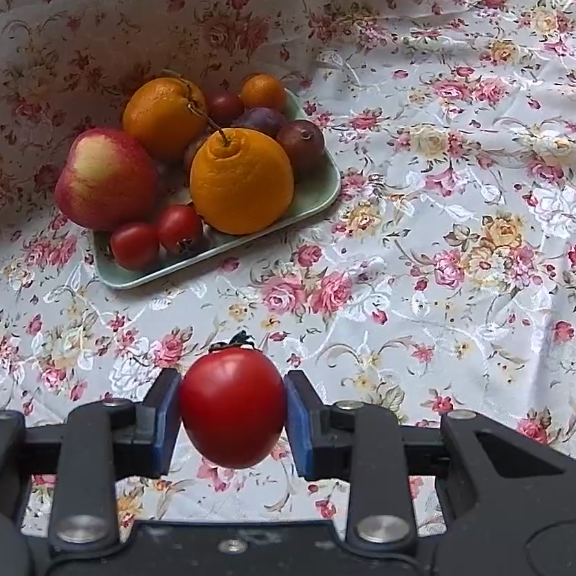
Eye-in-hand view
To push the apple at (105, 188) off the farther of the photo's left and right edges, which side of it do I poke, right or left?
Left

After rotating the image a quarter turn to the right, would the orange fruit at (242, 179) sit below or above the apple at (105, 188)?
Below

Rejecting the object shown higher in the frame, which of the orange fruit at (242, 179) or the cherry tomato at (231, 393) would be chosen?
The cherry tomato

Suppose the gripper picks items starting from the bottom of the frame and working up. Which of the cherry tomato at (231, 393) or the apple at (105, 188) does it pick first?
The cherry tomato

